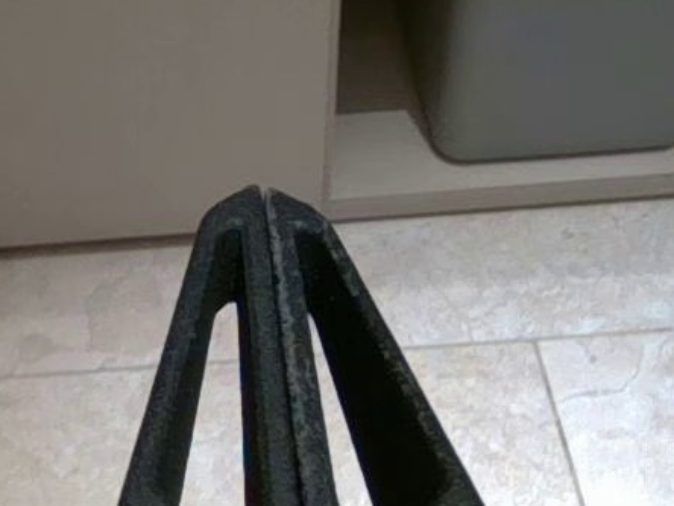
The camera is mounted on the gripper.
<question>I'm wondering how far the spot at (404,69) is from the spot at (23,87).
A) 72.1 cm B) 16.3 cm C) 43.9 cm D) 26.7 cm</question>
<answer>C)</answer>
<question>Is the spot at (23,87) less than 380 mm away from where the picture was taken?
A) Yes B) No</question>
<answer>B)</answer>
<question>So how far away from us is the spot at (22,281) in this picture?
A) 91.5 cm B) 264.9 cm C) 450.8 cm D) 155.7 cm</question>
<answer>A)</answer>
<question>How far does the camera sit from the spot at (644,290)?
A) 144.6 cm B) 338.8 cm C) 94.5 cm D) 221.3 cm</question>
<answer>C)</answer>
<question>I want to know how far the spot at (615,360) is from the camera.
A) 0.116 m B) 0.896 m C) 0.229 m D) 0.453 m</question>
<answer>B)</answer>
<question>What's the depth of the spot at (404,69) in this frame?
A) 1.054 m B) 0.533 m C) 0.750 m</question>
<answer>A)</answer>
